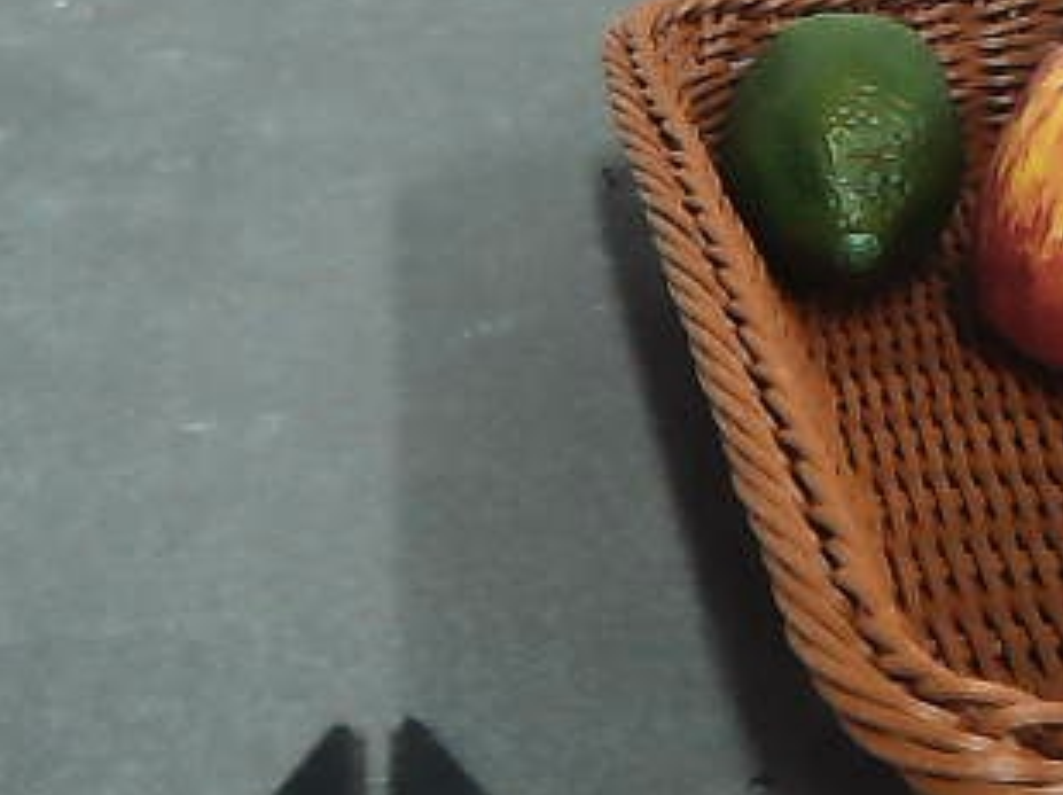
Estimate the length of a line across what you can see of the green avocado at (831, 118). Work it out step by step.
Real span: about 6.7 cm
Edge pixels: (793, 25), (897, 276)
Span in pixels = sqrt((897 - 793)^2 + (276 - 25)^2) = 272 px
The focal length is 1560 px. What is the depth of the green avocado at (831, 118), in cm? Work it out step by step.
Depth = focal length * real span / span in pixels = 1560 * 6.7 / 272 = 38.4 cm
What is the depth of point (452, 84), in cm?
54.3
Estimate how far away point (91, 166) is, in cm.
50.1
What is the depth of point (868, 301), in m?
0.374
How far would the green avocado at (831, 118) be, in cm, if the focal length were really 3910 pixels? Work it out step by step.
Depth = focal length * real span / span in pixels = 3910 * 6.7 / 272 = 96.3 cm
